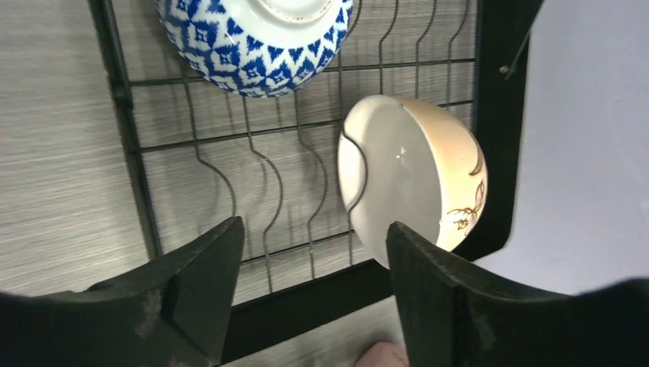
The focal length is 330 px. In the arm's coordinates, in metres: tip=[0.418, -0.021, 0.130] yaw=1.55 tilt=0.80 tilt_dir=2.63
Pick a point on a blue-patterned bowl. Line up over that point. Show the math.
Blue-patterned bowl: pixel (258, 45)
Spot straight below the gripper: (249, 185)
Gap right in the picture ≈ -0.012 m (measured in the arm's xy plane; from this camera angle, the point appears right of the landing spot)
Gap up in the picture ≈ 0.085 m
Picture right, in the arm's axes = (cos(yaw), sin(yaw)) = (cos(1.55), sin(1.55)) = (0.021, 1.000)
Picture up, in the arm's axes = (-sin(yaw), cos(yaw)) = (-1.000, 0.021)
Move = gap right · picture right + gap up · picture up = -0.012 · (0.021, 1.000) + 0.085 · (-1.000, 0.021) = (-0.085, -0.010) m
New position = tip + move = (0.418, -0.021) + (-0.085, -0.010) = (0.333, -0.031) m
Length of the move = √((-0.085)² + (-0.010)²) = 0.086 m
Already lined up (within 0.02 m)? 0.086 ≥ 0.02, so no
